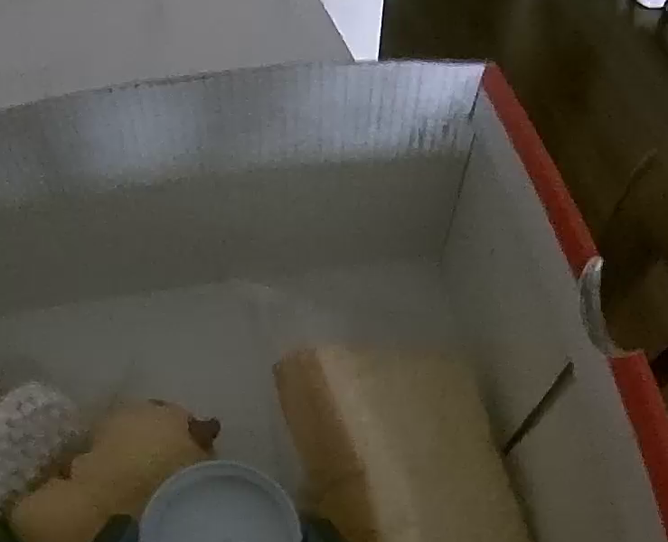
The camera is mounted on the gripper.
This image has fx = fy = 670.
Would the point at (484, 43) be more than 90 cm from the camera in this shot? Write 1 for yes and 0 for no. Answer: 1
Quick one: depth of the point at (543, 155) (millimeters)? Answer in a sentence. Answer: The point at (543, 155) sits 200 mm from the camera.
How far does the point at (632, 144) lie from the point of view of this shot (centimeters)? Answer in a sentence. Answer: From where the picture was taken, the point at (632, 144) is about 158.0 cm away.
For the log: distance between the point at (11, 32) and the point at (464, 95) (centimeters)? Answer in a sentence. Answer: From the point at (11, 32) to the point at (464, 95) it is 34.0 cm.
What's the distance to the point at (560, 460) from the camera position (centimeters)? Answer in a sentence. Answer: Seen from the camera, the point at (560, 460) lies at a depth of 19.4 cm.
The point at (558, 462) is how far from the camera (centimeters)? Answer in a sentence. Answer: The point at (558, 462) appears at a camera distance of 19.6 cm.
